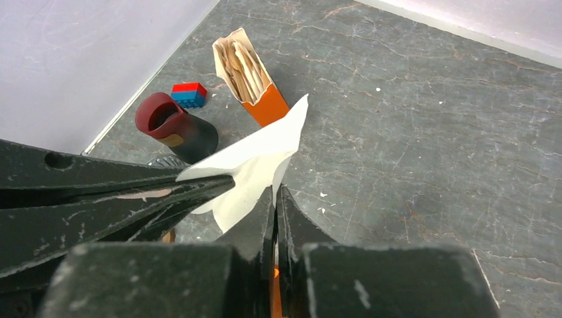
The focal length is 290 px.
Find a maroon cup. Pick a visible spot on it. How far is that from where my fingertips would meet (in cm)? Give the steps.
Where the fingertips would meet: at (276, 192), depth: about 15.0 cm
Maroon cup: at (173, 125), depth: about 45.0 cm
Ahead = object depth - fingertip depth = 45.0 - 15.0 = 30.0 cm
Right of the fingertips: about -16.5 cm
Down from the fingertips: about -7.1 cm
Total distance = sqrt(ahead^2 + right^2 + down^2) = sqrt(30.0^2 + (-16.5)^2 + (-7.1)^2) = 35.0 cm
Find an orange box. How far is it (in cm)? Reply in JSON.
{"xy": [248, 73], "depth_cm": 43.8}
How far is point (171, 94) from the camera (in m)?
0.598
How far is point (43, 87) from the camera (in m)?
0.598
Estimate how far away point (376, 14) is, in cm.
54.0
